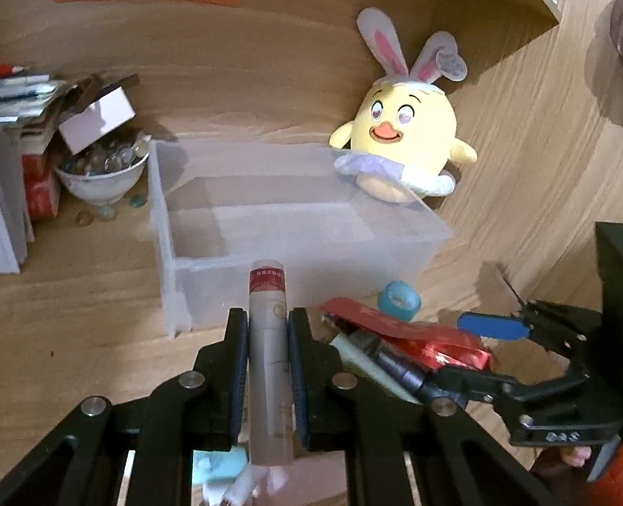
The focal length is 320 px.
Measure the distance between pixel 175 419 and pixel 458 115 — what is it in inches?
19.97

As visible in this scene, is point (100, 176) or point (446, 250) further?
point (446, 250)

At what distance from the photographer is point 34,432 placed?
0.395ft

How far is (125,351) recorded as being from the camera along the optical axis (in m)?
0.191

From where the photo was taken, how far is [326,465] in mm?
167

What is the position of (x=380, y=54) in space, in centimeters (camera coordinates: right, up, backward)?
(10.7, 27.7, -38.9)

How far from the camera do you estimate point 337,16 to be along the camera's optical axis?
346 millimetres

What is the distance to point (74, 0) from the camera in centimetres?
18.0

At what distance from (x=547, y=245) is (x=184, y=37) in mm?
512

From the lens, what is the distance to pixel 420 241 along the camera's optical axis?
27.1cm

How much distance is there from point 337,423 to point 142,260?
24.2 centimetres

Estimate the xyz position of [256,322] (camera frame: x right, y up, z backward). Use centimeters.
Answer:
(-2.0, -2.6, -11.4)

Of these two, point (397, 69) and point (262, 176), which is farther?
point (397, 69)

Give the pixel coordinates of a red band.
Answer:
(267,279)

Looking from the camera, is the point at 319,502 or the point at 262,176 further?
the point at 262,176

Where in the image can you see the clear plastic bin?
[185,266]

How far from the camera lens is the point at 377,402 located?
72 mm

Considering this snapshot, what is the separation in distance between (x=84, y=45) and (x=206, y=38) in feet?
0.460

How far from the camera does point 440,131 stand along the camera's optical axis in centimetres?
37.6
